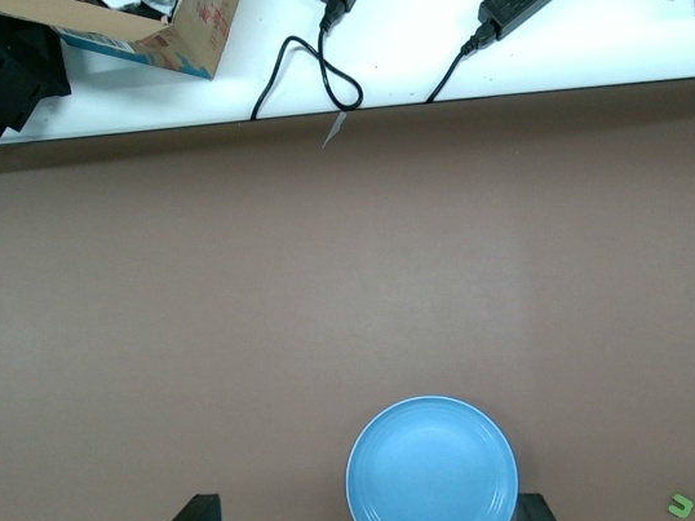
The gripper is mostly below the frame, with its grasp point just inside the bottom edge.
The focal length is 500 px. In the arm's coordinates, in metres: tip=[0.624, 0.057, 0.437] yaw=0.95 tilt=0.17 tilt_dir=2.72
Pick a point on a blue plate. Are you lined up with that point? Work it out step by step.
Blue plate: pixel (430, 471)
Where the gripper would land: (407, 394)
Offset right in the picture ~ 0.025 m
Offset up in the picture ~ -0.090 m
Picture right, in the arm's axes = (cos(yaw), sin(yaw)) = (cos(0.95), sin(0.95)) = (0.582, 0.813)
Picture up, in the arm's axes = (-sin(yaw), cos(yaw)) = (-0.813, 0.582)
Move = offset right * picture right + offset up * picture up = 0.025 * (0.582, 0.813) + (-0.090) * (-0.813, 0.582) = (0.088, -0.032) m
New position = tip + move = (0.624, 0.057) + (0.088, -0.032) = (0.712, 0.025) m
Length of the move = sqrt(0.088**2 + (-0.032)**2) = 0.094 m
Lined up (within 0.02 m)? 0.094 >= 0.02, so no
